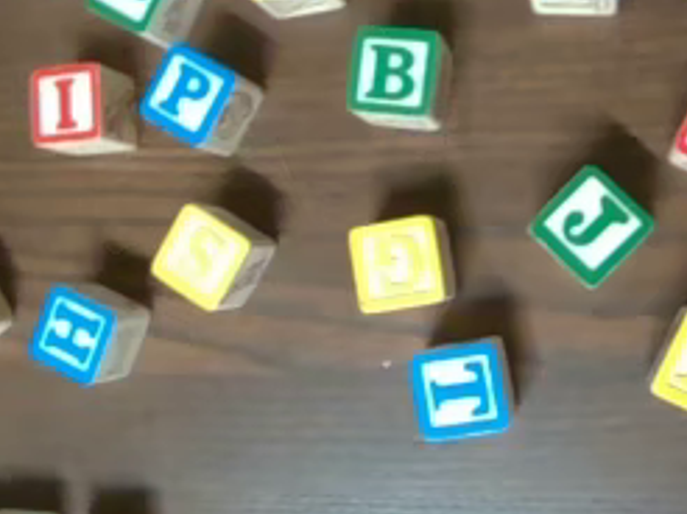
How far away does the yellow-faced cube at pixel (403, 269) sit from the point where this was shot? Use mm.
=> approx. 313 millimetres
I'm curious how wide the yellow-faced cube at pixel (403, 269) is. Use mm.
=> approx. 33 millimetres
